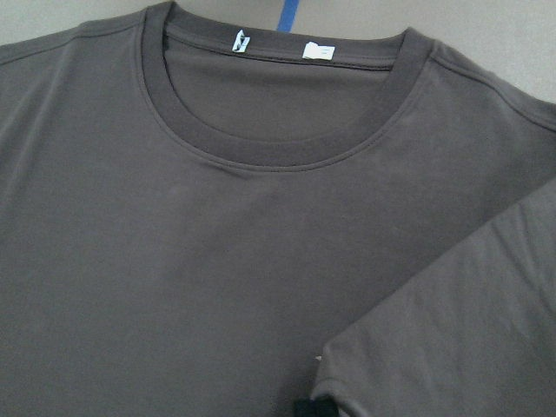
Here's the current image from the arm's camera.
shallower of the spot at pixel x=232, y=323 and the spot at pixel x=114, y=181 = spot at pixel x=232, y=323
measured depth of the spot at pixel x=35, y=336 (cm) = 24
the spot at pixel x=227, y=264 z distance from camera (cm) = 24
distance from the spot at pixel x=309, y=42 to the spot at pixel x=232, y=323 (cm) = 19
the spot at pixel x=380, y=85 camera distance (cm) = 26
